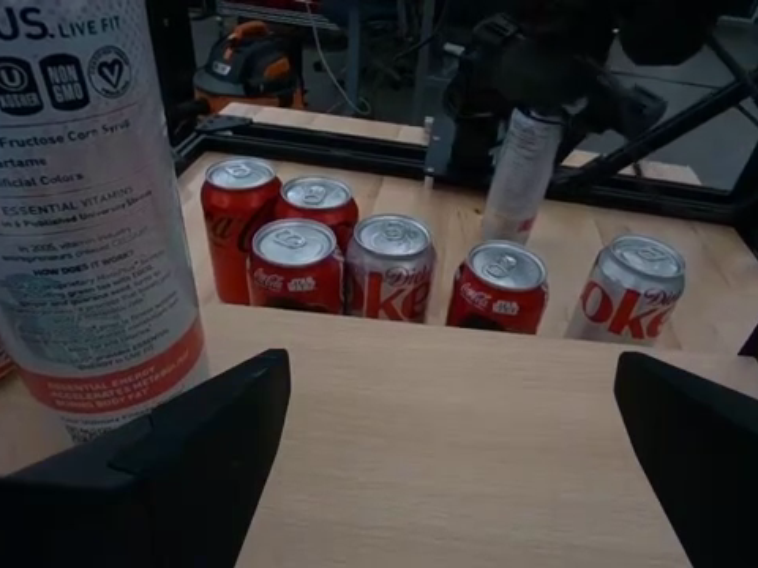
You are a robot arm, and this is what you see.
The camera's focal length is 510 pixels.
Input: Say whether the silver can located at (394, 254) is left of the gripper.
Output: Yes
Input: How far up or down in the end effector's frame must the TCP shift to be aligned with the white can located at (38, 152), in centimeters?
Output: You'd move 4.6 cm up.
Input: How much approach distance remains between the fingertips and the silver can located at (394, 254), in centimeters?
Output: 22.9 cm along the approach axis.
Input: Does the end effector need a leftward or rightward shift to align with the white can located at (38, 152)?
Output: Left, as far as I can tell.
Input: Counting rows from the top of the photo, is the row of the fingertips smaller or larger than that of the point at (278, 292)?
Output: The row number is larger for the fingertips.
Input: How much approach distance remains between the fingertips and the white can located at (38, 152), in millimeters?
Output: Close to 18 mm.
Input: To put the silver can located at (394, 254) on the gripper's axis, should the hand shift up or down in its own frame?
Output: Move the gripper down.
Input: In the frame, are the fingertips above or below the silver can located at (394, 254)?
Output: In the frame, the fingertips are below the silver can located at (394, 254).
